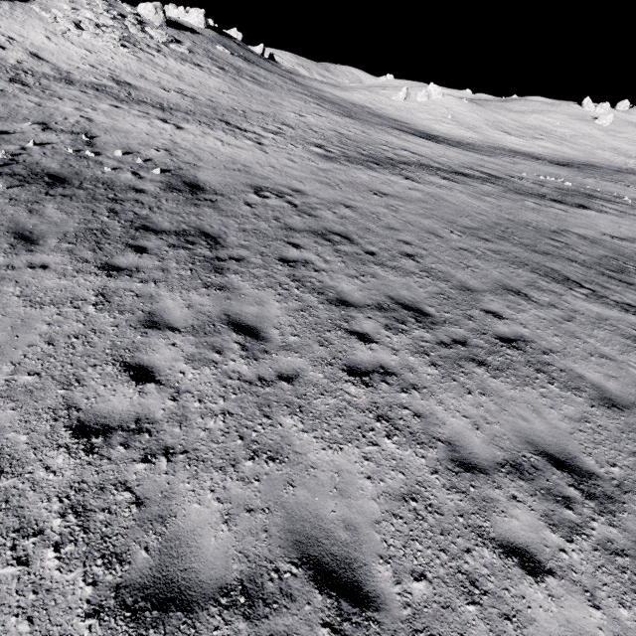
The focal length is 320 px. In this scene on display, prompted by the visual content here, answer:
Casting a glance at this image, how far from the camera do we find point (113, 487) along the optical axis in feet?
12.2

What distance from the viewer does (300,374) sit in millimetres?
5602

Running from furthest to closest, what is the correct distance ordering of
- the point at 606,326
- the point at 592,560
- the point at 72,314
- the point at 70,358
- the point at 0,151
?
the point at 0,151 → the point at 606,326 → the point at 72,314 → the point at 70,358 → the point at 592,560

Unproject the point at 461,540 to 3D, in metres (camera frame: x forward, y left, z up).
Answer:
(3.94, -1.78, -2.75)

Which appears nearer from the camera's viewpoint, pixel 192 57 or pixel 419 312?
pixel 419 312

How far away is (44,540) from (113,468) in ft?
2.71

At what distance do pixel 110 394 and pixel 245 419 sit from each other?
2008 mm

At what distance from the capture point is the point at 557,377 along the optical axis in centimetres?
680

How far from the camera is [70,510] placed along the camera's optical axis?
3482 millimetres

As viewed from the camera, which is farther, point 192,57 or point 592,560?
point 192,57

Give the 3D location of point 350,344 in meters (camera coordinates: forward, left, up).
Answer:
(6.46, -0.66, -0.53)

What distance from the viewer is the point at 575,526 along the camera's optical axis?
4332mm

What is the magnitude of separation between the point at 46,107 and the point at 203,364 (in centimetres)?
1992

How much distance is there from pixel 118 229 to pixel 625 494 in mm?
11723

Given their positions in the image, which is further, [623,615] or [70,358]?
[70,358]

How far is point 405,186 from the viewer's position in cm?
1741

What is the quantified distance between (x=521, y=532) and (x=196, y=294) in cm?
677

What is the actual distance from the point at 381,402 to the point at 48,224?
909 centimetres

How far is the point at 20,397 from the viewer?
437 centimetres

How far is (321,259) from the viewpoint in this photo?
29.8 feet

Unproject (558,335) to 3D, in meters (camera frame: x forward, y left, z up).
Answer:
(8.12, -6.16, -0.44)

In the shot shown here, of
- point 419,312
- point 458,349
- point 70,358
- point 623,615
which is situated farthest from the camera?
point 419,312

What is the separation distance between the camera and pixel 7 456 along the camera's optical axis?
12.4 feet
